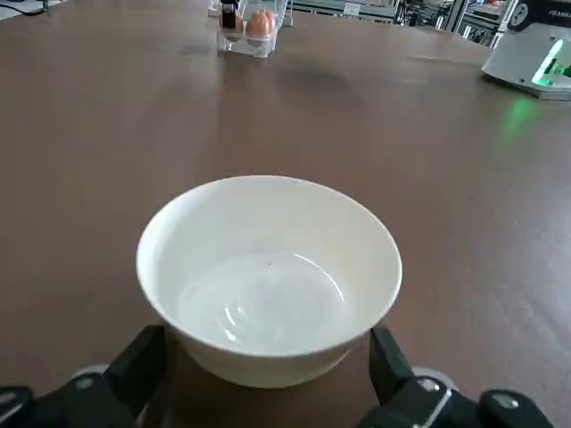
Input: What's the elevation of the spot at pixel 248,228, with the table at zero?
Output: 3.0cm.
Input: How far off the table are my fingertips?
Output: 2.1cm.
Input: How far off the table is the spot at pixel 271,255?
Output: 1.7cm.
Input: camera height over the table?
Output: 15.7cm.
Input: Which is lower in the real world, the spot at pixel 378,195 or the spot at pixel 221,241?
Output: The spot at pixel 378,195.
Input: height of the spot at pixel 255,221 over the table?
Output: 3.3cm.
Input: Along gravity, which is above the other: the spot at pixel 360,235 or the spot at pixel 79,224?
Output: The spot at pixel 360,235.
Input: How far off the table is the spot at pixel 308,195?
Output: 5.1cm.
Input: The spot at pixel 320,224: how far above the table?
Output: 3.9cm.
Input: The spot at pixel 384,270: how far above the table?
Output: 4.6cm.
